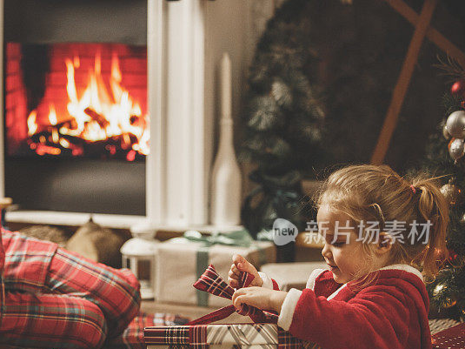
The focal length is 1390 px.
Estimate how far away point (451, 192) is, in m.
2.960
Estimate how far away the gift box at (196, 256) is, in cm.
389.0
